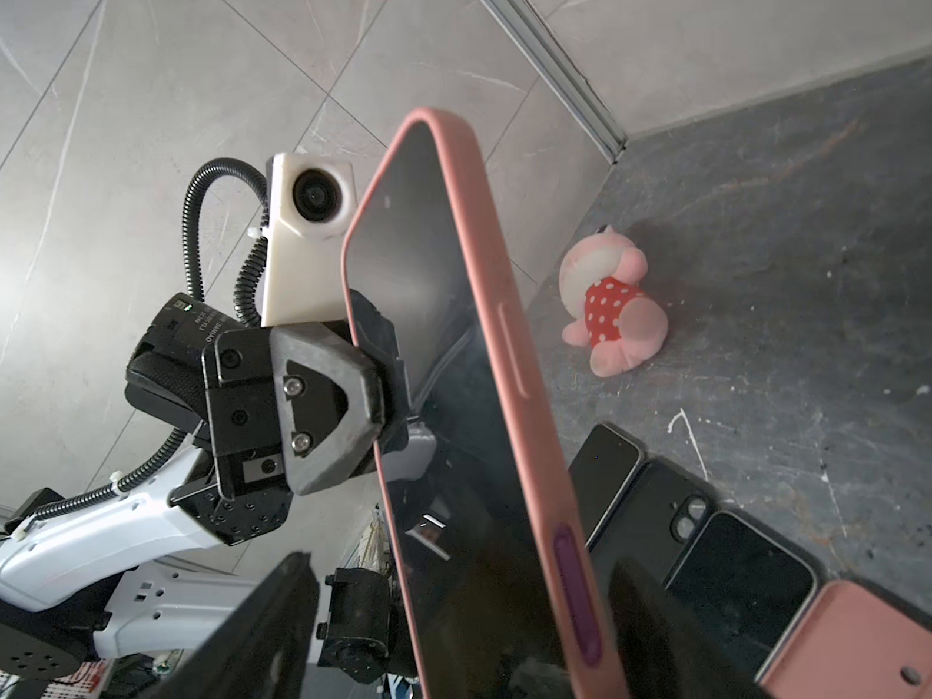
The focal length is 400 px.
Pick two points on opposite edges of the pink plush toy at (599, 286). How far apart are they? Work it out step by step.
True size ~ 16.3 cm
Edge pixels: (582, 239), (630, 369)
Size in pixels = sqrt((630 - 582)**2 + (369 - 239)**2) = 139 px
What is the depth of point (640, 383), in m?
0.429
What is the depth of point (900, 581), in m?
0.227
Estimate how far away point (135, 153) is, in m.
0.532
